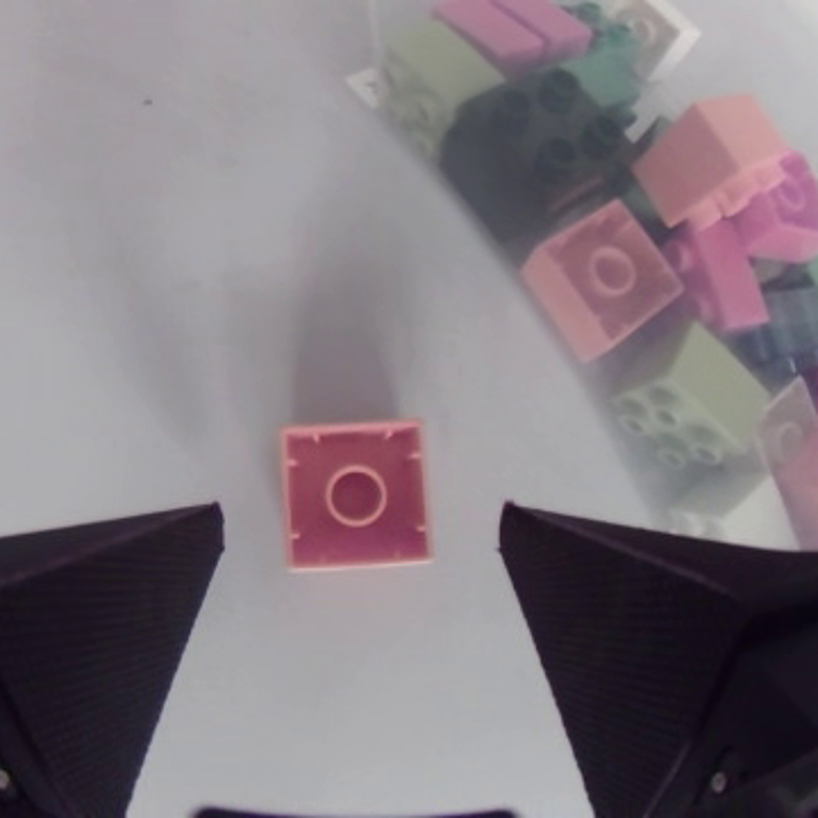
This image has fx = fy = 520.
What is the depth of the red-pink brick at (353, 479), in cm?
11.3
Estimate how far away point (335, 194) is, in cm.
14.8
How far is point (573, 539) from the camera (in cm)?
7.7
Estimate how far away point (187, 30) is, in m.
0.163
